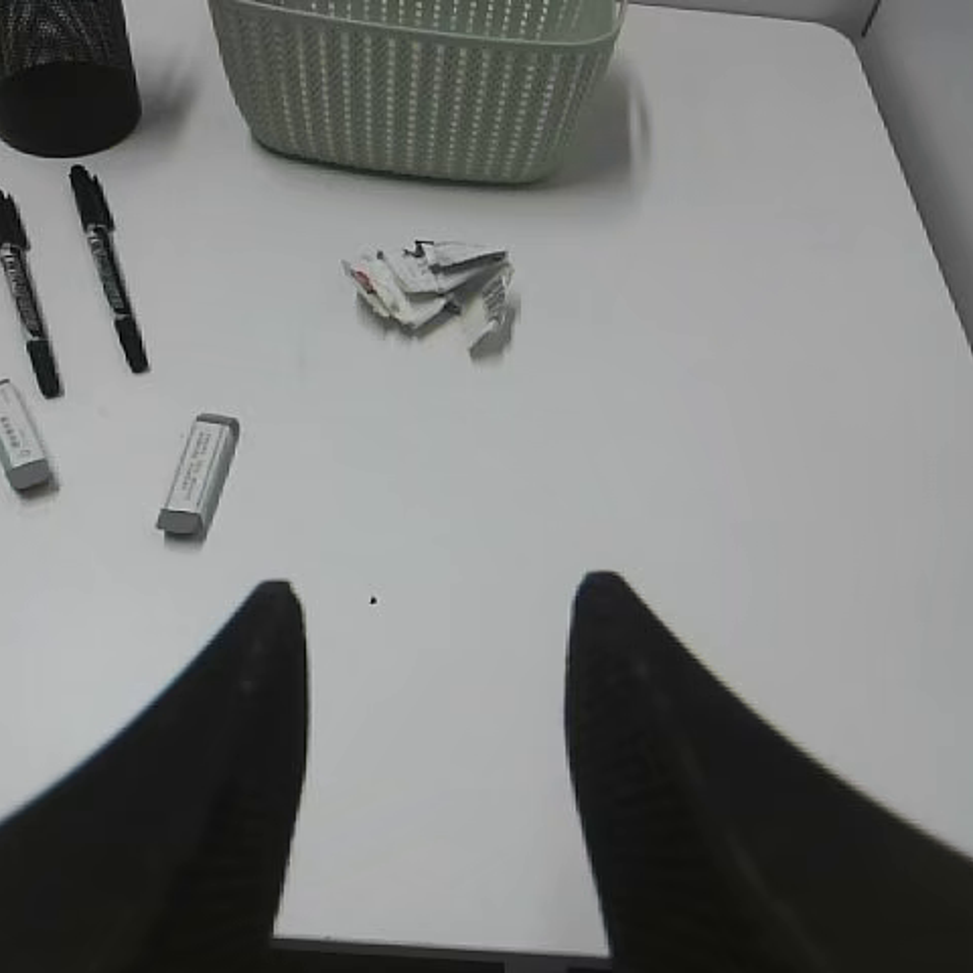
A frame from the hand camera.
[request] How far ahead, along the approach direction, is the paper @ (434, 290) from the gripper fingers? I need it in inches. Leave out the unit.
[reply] 13.4
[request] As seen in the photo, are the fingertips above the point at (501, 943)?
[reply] yes
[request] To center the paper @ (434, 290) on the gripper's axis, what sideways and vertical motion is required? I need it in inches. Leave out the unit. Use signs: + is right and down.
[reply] 0.1, 1.9
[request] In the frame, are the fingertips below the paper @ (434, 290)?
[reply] yes
